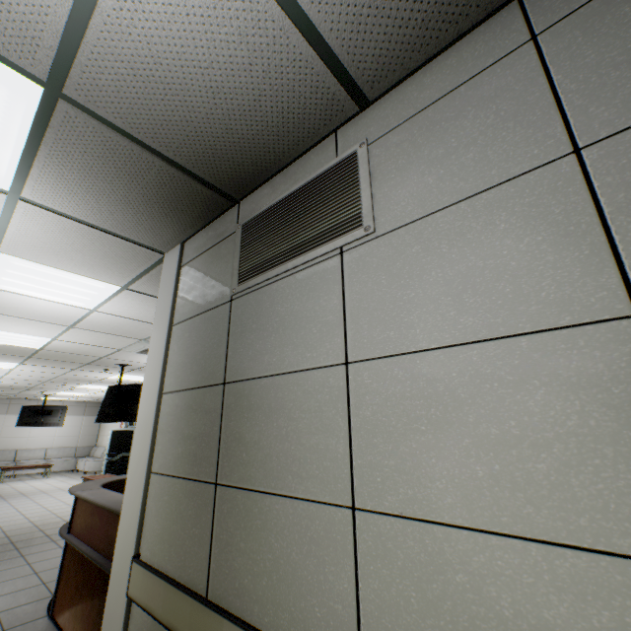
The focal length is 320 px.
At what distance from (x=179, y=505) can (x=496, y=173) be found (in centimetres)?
210

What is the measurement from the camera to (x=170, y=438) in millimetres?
1953

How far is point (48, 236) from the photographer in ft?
7.98

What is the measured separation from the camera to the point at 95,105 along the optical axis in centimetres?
146

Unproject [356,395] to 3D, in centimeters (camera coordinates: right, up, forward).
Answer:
(15, -29, 115)

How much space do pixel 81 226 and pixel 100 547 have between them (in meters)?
2.96

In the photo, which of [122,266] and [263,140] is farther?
[122,266]

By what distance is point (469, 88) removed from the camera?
1158mm

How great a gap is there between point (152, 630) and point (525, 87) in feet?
9.31

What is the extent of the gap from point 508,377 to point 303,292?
90 centimetres

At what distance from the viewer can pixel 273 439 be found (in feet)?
4.50

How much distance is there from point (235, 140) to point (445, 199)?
1142 mm

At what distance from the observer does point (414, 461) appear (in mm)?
961

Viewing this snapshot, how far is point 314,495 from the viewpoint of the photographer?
1.17m

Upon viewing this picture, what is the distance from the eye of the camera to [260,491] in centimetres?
135

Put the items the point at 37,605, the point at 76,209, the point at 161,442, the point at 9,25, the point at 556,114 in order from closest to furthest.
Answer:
the point at 556,114
the point at 9,25
the point at 161,442
the point at 76,209
the point at 37,605

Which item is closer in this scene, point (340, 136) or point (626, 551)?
point (626, 551)

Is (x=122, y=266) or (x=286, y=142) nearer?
(x=286, y=142)

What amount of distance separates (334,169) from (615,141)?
3.31 ft

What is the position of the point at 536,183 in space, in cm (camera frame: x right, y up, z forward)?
(65, 39, 93)

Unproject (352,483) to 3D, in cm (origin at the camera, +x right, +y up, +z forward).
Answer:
(13, -57, 108)

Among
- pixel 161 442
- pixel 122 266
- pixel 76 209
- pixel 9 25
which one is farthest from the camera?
pixel 122 266

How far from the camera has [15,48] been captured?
124cm
